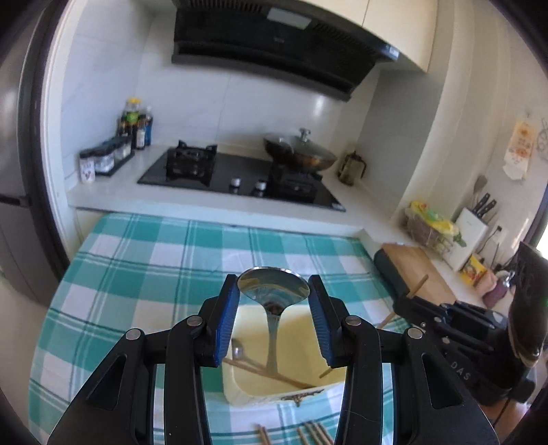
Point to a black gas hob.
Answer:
[240,171]

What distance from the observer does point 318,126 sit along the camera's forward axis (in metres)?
1.04

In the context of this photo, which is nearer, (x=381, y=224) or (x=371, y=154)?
(x=381, y=224)

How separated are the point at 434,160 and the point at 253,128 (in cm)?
89.0

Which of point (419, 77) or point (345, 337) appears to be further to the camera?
point (419, 77)

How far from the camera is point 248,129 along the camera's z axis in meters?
1.00

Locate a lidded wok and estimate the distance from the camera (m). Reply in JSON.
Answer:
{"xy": [301, 151], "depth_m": 0.716}

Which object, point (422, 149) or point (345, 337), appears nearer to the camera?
point (345, 337)

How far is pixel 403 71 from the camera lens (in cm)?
69.6

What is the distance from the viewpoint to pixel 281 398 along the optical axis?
7.46 inches

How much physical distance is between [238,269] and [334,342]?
43.7cm

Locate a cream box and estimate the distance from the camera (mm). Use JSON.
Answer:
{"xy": [247, 394], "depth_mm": 172}

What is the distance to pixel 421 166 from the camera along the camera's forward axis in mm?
708

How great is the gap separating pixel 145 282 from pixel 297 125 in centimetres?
100.6

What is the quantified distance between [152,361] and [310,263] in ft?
1.75

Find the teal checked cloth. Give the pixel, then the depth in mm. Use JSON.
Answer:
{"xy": [144, 274], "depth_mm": 391}

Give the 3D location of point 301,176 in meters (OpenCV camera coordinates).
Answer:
(0.121, -0.202, 0.836)

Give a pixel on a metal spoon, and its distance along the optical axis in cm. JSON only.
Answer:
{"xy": [273, 284], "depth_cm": 11.6}

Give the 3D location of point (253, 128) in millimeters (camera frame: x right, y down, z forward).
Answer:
(-95, -504, 1003)

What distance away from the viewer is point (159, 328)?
0.31 m

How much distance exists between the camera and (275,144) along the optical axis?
2.407 ft

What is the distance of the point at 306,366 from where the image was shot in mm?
303
